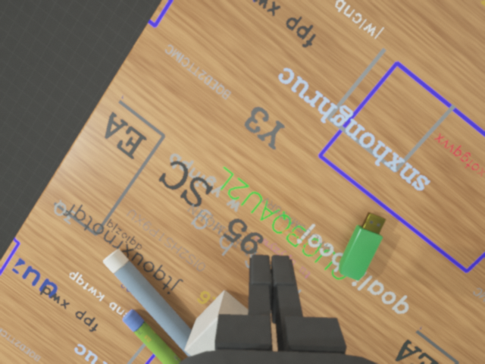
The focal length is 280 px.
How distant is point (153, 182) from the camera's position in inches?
8.51

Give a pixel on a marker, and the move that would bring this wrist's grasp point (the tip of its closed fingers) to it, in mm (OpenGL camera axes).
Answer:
(149, 298), offset (-87, -40, -66)

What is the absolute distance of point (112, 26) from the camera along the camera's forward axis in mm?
1001

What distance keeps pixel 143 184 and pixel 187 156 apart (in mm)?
41

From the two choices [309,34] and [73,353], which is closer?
[309,34]

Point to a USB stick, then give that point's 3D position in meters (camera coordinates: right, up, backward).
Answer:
[361,247], at (0.085, -0.046, -0.200)

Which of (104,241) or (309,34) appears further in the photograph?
(104,241)

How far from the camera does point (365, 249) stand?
20.0 cm

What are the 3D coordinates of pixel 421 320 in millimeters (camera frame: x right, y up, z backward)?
(137, -105, -216)

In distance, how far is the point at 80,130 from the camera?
107.6 centimetres

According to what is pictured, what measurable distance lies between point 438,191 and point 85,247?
27.2cm

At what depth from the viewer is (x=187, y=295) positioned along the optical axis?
23.0 centimetres

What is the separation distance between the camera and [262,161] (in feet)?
0.676

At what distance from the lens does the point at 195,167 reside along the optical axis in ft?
0.694

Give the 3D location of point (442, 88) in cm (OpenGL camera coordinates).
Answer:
(13.3, 6.2, -18.8)

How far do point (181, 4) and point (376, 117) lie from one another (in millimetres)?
154

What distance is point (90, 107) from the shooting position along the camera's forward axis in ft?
3.470

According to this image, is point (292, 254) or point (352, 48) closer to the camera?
point (352, 48)

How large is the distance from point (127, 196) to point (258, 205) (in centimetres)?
10.3
